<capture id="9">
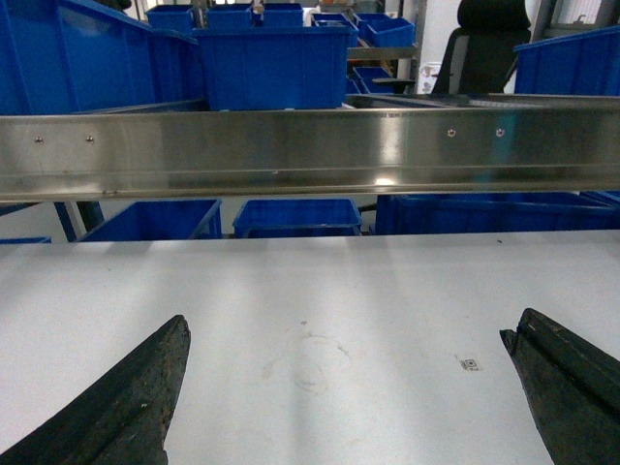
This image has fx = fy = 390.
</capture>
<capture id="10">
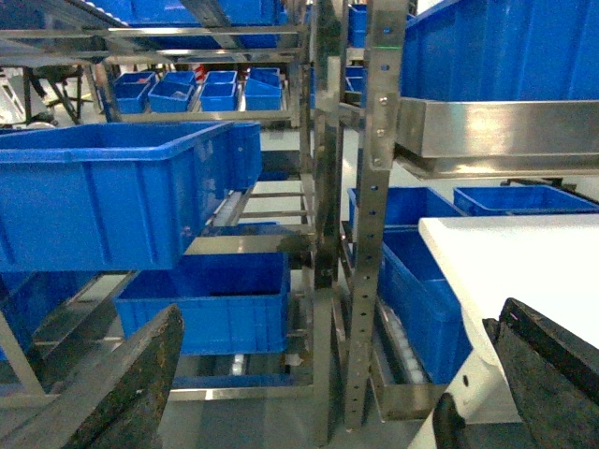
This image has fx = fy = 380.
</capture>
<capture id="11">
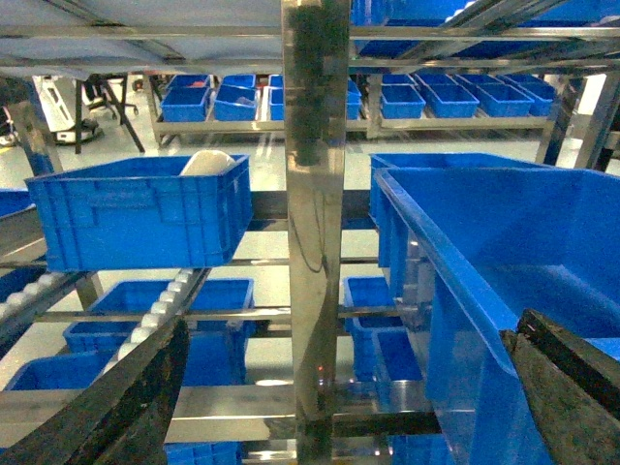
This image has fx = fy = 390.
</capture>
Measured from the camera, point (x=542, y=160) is 102.2 cm away.
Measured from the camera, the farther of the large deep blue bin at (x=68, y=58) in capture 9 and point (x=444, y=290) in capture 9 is the large deep blue bin at (x=68, y=58) in capture 9.
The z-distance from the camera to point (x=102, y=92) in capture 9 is 63.3 cm.
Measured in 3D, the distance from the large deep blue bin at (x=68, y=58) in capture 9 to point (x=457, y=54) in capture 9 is 168.6 cm.
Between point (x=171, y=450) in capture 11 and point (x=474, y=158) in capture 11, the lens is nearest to point (x=171, y=450) in capture 11.
